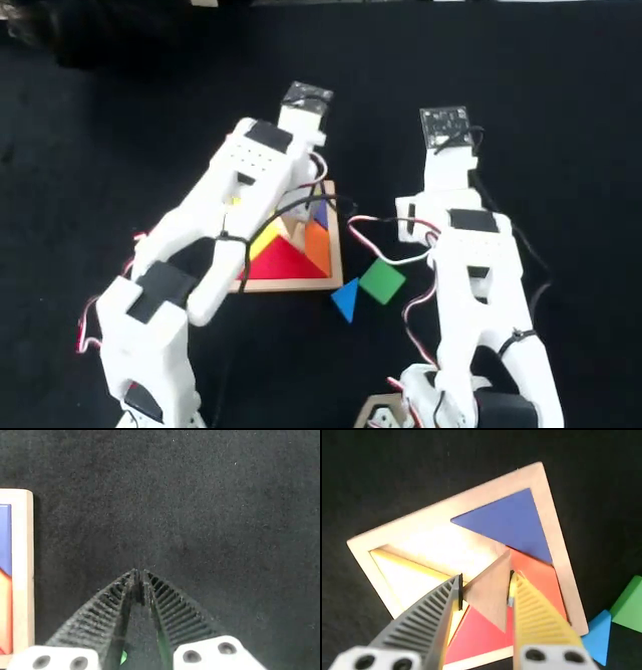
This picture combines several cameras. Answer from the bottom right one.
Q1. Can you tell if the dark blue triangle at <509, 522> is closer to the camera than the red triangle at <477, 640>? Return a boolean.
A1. True

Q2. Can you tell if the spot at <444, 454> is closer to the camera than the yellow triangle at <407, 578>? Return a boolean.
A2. True

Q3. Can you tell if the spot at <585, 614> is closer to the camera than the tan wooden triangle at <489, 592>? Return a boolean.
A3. False

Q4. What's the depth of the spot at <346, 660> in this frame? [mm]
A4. 68 millimetres.

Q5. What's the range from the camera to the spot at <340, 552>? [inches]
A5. 5.7 inches.

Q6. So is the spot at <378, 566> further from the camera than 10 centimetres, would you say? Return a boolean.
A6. True

